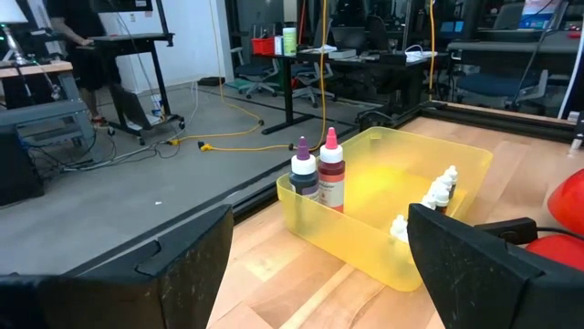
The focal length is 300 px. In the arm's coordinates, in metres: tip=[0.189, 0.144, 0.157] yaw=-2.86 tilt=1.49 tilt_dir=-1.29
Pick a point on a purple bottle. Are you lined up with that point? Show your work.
Purple bottle: at (303, 174)
Spot straight below the gripper: below the image
Gap right in the image ≈ -0.002 m
Gap up in the image ≈ 0.210 m
Image right, in the arm's axes = (cos(yaw), sin(yaw)) = (cos(-2.86), sin(-2.86)) = (-0.961, -0.278)
Image up, in the arm's axes = (-sin(yaw), cos(yaw)) = (0.278, -0.961)
Move = gap right · image right + gap up · image up = -0.002 · (-0.961, -0.278) + 0.210 · (0.278, -0.961) = (0.060, -0.201) m
Goal = tip + move = (0.189, 0.144) + (0.060, -0.201) = (0.249, -0.057) m
Length of the move = √(0.060² + (-0.201)²) = 0.210 m
Lined up (within 0.02 m)? 0.210 ≥ 0.02, so no
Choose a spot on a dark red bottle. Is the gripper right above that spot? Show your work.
Dark red bottle: at (330, 178)
Spot straight below the gripper: below the image
Gap right in the image ≈ 0.032 m
Gap up in the image ≈ 0.231 m
Image right, in the arm's axes = (cos(yaw), sin(yaw)) = (cos(-2.86), sin(-2.86)) = (-0.961, -0.278)
Image up, in the arm's axes = (-sin(yaw), cos(yaw)) = (0.278, -0.961)
Move = gap right · image right + gap up · image up = 0.032 · (-0.961, -0.278) + 0.231 · (0.278, -0.961) = (0.033, -0.231) m
Goal = tip + move = (0.189, 0.144) + (0.033, -0.231) = (0.222, -0.087) m
Length of the move = √(0.033² + (-0.231)²) = 0.233 m
Lined up (within 0.02 m)? 0.233 ≥ 0.02, so no
